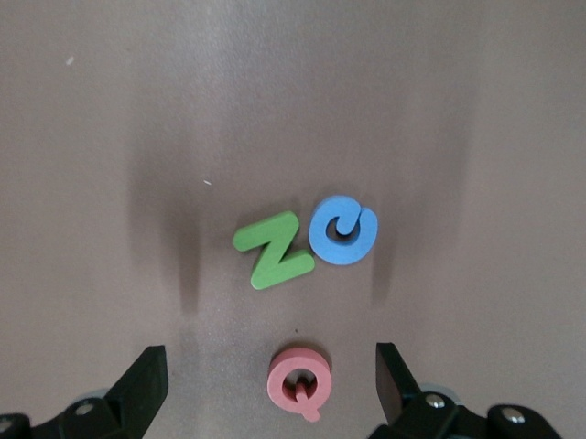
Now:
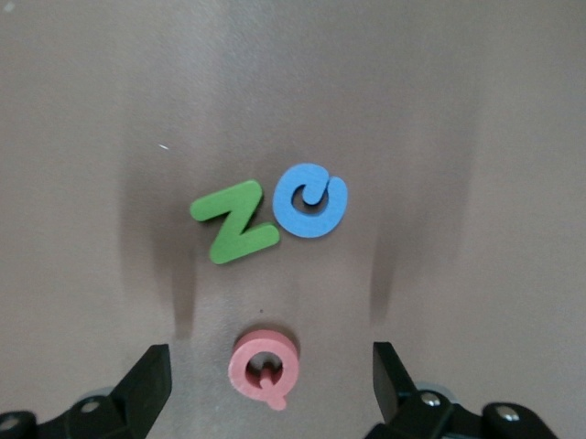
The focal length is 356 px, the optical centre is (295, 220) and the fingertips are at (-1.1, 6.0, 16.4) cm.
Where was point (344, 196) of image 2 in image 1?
[375, 226]
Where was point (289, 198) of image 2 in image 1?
[324, 229]
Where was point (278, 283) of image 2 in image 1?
[312, 305]
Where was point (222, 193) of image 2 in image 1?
[262, 225]
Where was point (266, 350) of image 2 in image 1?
[301, 367]
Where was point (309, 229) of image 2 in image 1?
[342, 257]
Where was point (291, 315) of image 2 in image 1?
[324, 334]
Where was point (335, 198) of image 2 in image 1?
[366, 228]
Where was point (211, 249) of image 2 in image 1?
[251, 276]
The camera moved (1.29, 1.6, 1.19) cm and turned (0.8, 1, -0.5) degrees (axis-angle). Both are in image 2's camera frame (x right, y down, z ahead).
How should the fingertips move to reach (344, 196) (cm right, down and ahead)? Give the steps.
In image 1: (375, 226)
Lens distortion: small
Corrected for the turn = (375, 226) rotated by (-0.8, -1, 0.5) degrees = (368, 232)
Parallax in y = 232 - 196 = 36 px
Pixels from centre = 232 - 220 = 12 px
Depth = (focal length * move down - pixels from centre * move ahead) / parallax = (356 * 1.6 - 12 * 1.19) / 36 = (569.6 - 14.28) / 36 = 555.32 / 36 = 15.4 cm
Right of the camera = (x - centre x) * depth / focal length = (344 - 295) * 15.4 / 356 = 2.1 cm
Down from the camera = (y - centre y) * depth / focal length = (196 - 220) * 15.4 / 356 = -1.0 cm
From the fingertips = (right, down, depth) - fingertips = (2.1, -1.0, 15.4) - (-1.1, 6.0, 16.4) = (3.2, -7.0, -1.0) cm
Between the fingers? no
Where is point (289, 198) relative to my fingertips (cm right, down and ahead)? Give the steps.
In image 1: (324, 229)
Lens distortion: small
Corrected for the turn = (324, 229) rotated by (-0.8, -1, 0.5) degrees = (318, 234)
Parallax in y = 234 - 198 = 36 px
Pixels from centre = 234 - 220 = 14 px
Depth = (focal length * move down - pixels from centre * move ahead) / parallax = (356 * 1.6 - 14 * 1.19) / 36 = (569.6 - 16.66) / 36 = 552.94 / 36 = 15.4 cm
Right of the camera = (x - centre x) * depth / focal length = (289 - 295) * 15.4 / 356 = -0.3 cm
Down from the camera = (y - centre y) * depth / focal length = (198 - 220) * 15.4 / 356 = -1.0 cm
From the fingertips = (right, down, depth) - fingertips = (-0.3, -1.0, 15.4) - (-1.1, 6.0, 16.4) = (0.8, -7.0, -1.0) cm
Between the fingers? no
